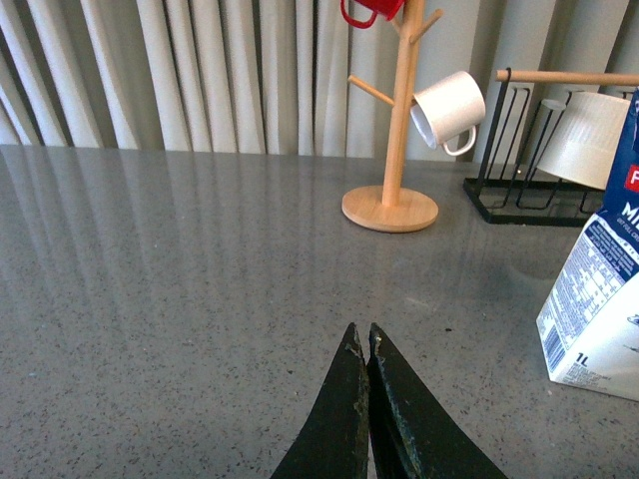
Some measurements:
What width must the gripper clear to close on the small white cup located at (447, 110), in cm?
My estimate is 8.8 cm.
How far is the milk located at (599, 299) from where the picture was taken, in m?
Maybe 0.259 m.
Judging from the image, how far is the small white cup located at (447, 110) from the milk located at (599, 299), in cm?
Around 27.2 cm, point to point.
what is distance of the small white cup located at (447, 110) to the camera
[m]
0.450 m, roughly.
